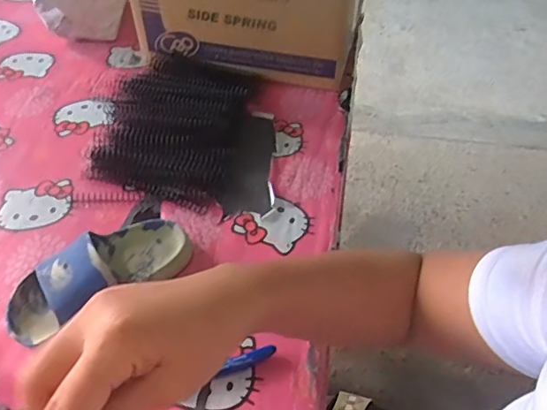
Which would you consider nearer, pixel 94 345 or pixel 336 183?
pixel 94 345

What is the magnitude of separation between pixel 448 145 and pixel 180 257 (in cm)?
165.8

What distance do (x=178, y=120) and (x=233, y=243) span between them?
0.186 meters

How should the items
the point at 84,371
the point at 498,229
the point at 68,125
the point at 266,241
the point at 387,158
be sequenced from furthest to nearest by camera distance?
the point at 387,158 → the point at 498,229 → the point at 68,125 → the point at 266,241 → the point at 84,371

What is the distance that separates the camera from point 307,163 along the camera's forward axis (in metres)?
0.630

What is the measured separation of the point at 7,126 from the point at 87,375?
55.4 cm

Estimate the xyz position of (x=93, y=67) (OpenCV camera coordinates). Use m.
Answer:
(-0.268, -0.205, 0.762)

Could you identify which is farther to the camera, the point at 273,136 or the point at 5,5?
the point at 5,5

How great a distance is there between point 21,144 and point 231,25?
31.7cm

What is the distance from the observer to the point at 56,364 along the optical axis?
243mm

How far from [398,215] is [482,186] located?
1.093ft

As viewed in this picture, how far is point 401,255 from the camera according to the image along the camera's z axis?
0.392 metres

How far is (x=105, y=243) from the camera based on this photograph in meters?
0.522

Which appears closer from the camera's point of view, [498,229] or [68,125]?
[68,125]

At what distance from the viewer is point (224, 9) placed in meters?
0.682

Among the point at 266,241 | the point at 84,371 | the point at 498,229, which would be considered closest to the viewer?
the point at 84,371

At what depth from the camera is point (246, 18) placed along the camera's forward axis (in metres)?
0.687

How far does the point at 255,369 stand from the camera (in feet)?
1.483

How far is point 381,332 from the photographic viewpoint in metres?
0.375

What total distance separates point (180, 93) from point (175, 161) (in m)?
0.116

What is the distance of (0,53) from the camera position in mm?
807

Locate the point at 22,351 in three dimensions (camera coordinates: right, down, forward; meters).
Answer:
(-0.228, 0.133, 0.467)

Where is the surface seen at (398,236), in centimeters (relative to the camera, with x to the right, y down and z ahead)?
(40.6, 10.2, 163.3)
